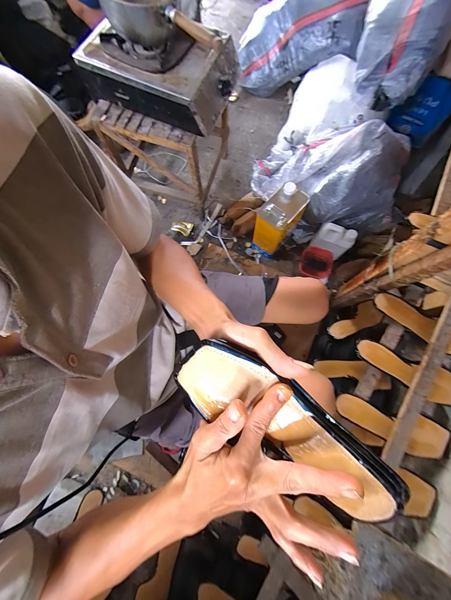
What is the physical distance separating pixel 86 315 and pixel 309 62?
1.501 metres

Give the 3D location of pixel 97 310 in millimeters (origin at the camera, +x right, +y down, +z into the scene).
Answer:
(-135, 12, 250)

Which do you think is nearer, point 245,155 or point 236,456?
point 236,456

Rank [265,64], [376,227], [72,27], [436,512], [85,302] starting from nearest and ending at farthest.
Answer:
[85,302]
[436,512]
[376,227]
[265,64]
[72,27]

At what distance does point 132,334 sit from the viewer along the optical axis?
330 mm

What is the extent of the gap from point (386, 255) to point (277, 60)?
1.138m

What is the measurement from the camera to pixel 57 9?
1294 millimetres

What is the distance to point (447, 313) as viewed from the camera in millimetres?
432

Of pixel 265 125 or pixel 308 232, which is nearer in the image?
pixel 308 232

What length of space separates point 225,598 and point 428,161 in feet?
6.024

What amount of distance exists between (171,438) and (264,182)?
988 millimetres

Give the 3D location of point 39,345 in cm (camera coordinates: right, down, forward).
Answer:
(-14.5, 3.6, 18.5)

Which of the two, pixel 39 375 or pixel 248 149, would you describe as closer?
pixel 39 375

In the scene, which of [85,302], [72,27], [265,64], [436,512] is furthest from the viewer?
[72,27]

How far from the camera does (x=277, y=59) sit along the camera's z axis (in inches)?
43.67

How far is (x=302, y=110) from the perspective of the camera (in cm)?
107.2

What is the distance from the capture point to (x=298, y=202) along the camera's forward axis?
0.823m

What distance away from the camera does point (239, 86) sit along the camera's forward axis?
4.032 feet

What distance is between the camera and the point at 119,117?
2.351 ft

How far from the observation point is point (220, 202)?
1.086 meters

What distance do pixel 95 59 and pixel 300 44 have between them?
0.958m

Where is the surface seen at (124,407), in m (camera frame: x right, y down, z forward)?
(-0.147, 0.158, 0.347)

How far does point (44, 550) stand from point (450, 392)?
77.3cm
